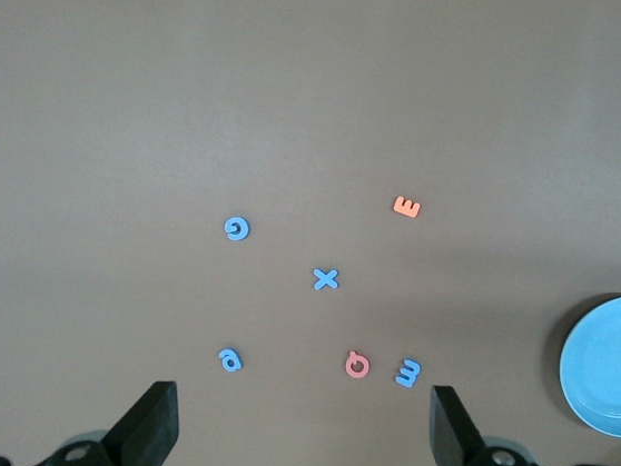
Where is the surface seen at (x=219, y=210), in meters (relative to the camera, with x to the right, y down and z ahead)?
(-0.124, -0.030, 0.603)

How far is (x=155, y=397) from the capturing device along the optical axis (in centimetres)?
13.7

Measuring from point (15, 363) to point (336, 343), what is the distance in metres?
0.476

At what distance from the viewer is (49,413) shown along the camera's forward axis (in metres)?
0.649

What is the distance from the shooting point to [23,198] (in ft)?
2.056

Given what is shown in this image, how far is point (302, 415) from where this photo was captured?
615 millimetres

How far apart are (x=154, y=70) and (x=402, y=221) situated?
39.4 centimetres

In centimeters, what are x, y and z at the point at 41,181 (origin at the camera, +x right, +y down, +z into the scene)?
(-37.7, -7.2, 62.3)

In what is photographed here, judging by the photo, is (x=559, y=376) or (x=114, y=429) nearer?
(x=114, y=429)

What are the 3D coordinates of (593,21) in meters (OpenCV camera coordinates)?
(0.366, -0.273, 0.541)

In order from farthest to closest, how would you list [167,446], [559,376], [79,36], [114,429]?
[79,36] → [559,376] → [167,446] → [114,429]

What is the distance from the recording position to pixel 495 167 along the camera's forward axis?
0.565 meters

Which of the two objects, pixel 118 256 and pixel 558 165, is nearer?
pixel 558 165

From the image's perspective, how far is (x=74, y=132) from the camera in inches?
24.14

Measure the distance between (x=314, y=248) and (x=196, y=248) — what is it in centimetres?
16.5

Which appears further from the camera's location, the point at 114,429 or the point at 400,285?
the point at 400,285

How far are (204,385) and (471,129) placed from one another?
51.6 centimetres

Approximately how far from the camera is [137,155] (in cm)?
60.8

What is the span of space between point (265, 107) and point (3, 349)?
20.53 inches

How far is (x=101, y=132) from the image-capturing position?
2.001 feet

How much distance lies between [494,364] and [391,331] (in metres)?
0.152

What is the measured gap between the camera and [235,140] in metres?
0.594

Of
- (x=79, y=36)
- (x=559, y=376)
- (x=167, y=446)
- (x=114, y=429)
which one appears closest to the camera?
(x=114, y=429)
